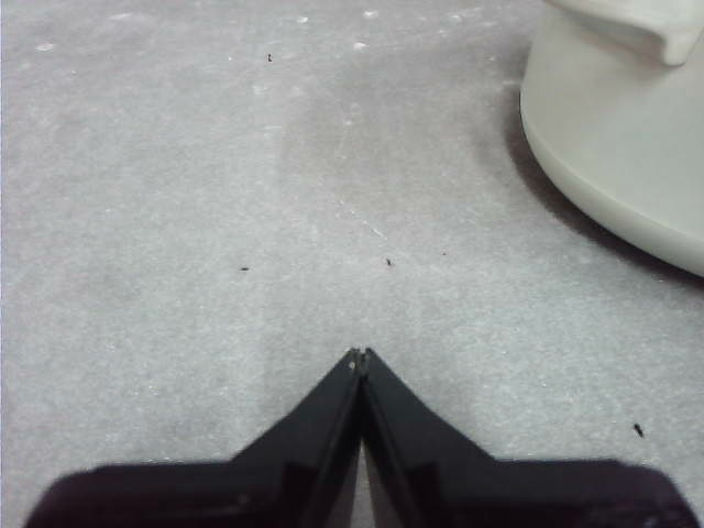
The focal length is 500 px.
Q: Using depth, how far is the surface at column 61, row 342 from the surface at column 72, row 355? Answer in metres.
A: 0.01 m
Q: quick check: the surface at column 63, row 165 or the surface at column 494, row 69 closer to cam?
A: the surface at column 63, row 165
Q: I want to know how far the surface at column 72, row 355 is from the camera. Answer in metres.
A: 0.22 m
